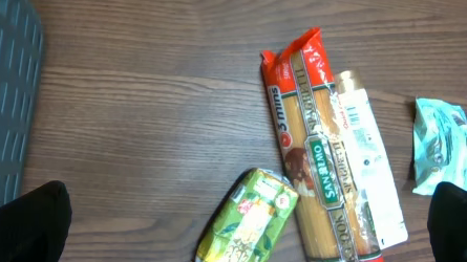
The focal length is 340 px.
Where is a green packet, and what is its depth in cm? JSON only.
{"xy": [243, 233], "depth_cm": 35.5}
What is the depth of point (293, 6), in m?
0.463
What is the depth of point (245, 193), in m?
0.361
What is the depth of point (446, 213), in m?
0.081
